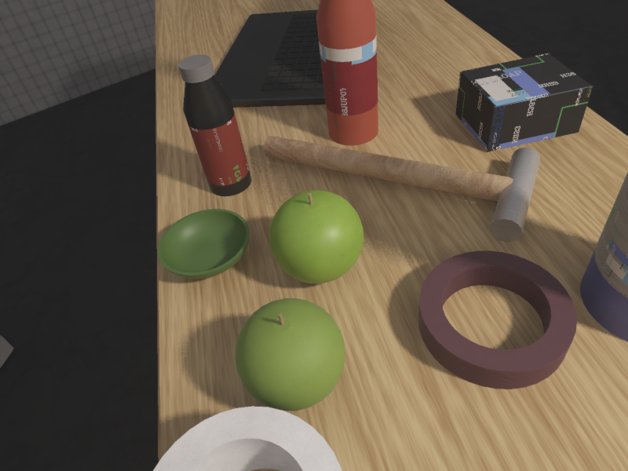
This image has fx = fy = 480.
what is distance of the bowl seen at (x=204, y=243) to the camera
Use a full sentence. The z-distance from the camera to the bowl seen at (x=204, y=243) is 46.5 centimeters.
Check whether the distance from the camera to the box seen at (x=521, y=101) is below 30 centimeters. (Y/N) N
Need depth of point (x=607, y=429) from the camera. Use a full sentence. The distance between the lens and point (x=607, y=429) is 30.6 centimeters.
